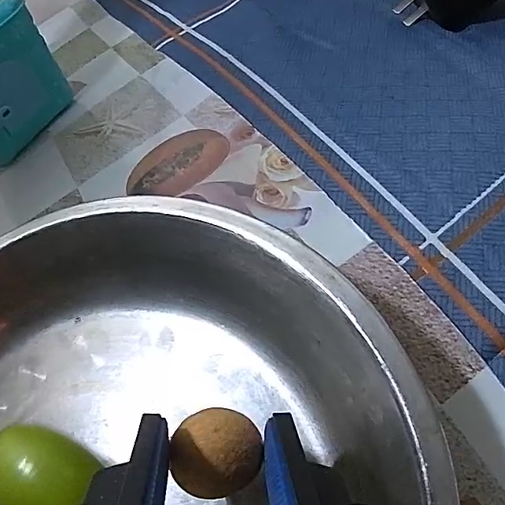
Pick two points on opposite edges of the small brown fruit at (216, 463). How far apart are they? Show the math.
Real size ≈ 2.6 cm
Edge pixels: (216, 407), (216, 499)
Size in the image = 499 - 407 = 92 px
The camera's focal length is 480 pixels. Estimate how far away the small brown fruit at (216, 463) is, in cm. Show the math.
Distance = focal length × real size / size in the image = 480 × 2.6 / 92 = 13.6 cm
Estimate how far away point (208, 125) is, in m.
0.23
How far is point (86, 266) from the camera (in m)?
0.19
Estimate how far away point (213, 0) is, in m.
0.30
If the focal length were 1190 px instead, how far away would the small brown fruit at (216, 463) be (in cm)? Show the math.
Distance = focal length × real size / size in the image = 1190 × 2.6 / 92 = 33.6 cm
